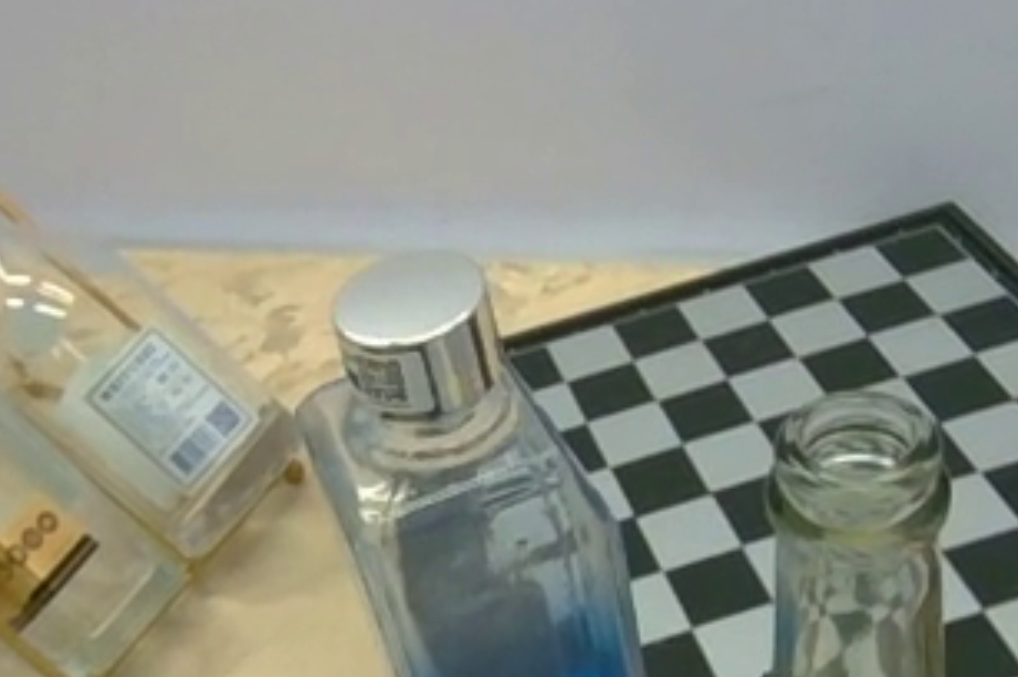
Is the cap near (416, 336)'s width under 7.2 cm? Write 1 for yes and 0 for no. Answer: 1
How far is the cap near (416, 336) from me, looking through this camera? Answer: 29.5 cm
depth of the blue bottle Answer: 31.3 cm
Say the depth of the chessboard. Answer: 70.6 cm
